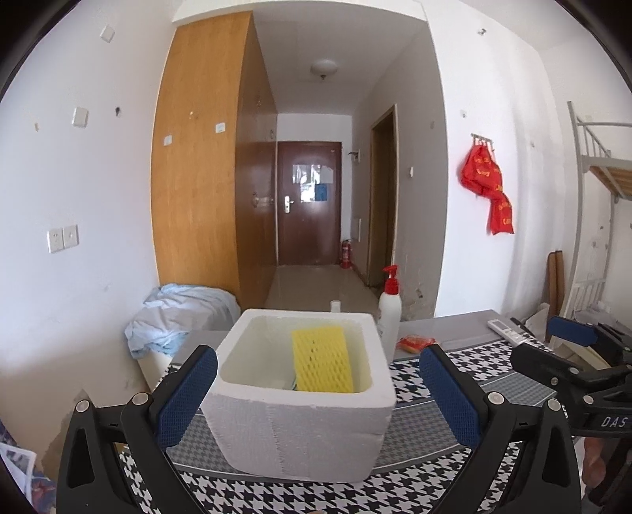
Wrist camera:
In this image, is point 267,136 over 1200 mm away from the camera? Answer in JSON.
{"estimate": true}
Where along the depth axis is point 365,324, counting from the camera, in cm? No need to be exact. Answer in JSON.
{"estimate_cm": 30}
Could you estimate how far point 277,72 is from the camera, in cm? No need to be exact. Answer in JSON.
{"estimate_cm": 194}
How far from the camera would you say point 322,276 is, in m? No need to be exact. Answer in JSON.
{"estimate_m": 3.47}
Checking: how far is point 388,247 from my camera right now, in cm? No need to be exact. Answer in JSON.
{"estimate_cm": 262}
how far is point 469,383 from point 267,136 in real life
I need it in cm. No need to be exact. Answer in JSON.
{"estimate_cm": 298}
